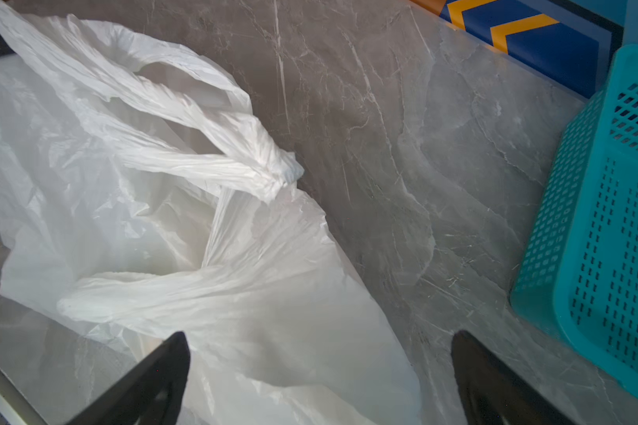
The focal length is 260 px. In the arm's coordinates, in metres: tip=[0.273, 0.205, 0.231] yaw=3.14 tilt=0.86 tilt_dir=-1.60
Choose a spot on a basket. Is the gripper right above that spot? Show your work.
Basket: at (609, 288)
Where the gripper would land: (315, 325)
Offset right in the picture ~ 0.357 m
Offset up in the picture ~ 0.040 m
Picture right, in the arm's axes = (cos(yaw), sin(yaw)) = (cos(3.14), sin(3.14)) = (-1.000, 0.002)
Picture up, in the arm's axes = (-sin(yaw), cos(yaw)) = (-0.002, -1.000)
Move = offset right * picture right + offset up * picture up = 0.357 * (-1.000, 0.002) + 0.040 * (-0.002, -1.000) = (-0.357, -0.039) m
New position = tip + move = (0.273, 0.205) + (-0.357, -0.039) = (-0.084, 0.166) m
Length of the move = sqrt((-0.357)**2 + (-0.039)**2) = 0.359 m
Lined up (within 0.02 m)? 0.359 >= 0.02, so no
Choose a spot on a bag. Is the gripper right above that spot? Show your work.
Bag: at (113, 190)
Where the gripper would land: (315, 325)
Offset right in the picture ~ -0.150 m
Offset up in the picture ~ 0.086 m
Picture right, in the arm's axes = (cos(yaw), sin(yaw)) = (cos(3.14), sin(3.14)) = (-1.000, 0.002)
Picture up, in the arm's axes = (-sin(yaw), cos(yaw)) = (-0.002, -1.000)
Move = offset right * picture right + offset up * picture up = -0.150 * (-1.000, 0.002) + 0.086 * (-0.002, -1.000) = (0.150, -0.086) m
New position = tip + move = (0.273, 0.205) + (0.150, -0.086) = (0.423, 0.119) m
Length of the move = sqrt(0.150**2 + (-0.086)**2) = 0.173 m
Lined up (within 0.02 m)? 0.173 >= 0.02, so no
